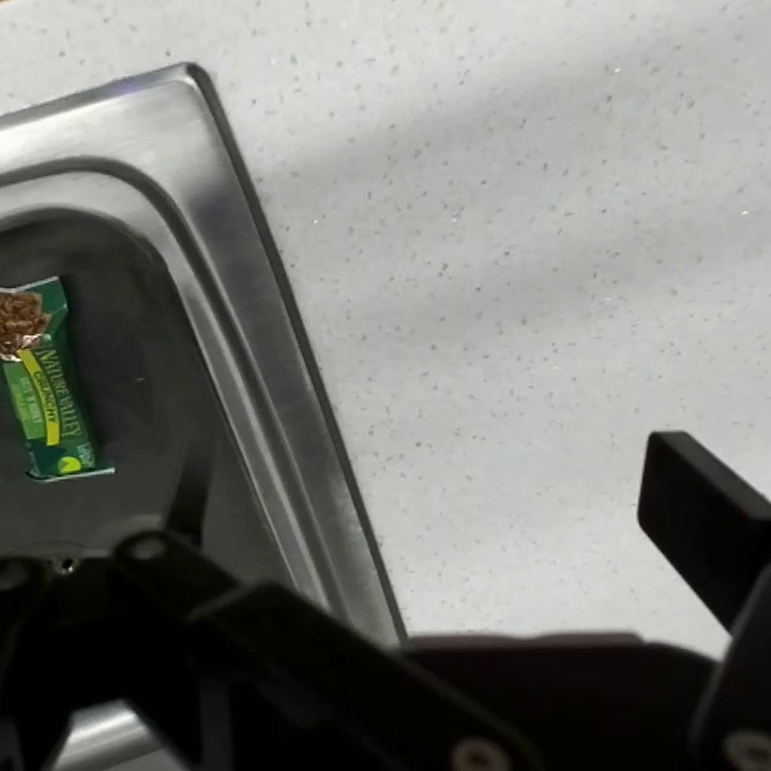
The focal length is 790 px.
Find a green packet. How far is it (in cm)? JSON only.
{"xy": [23, 312], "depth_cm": 48.0}
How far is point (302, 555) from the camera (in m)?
0.43
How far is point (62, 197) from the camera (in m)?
0.34
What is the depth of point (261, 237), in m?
0.36
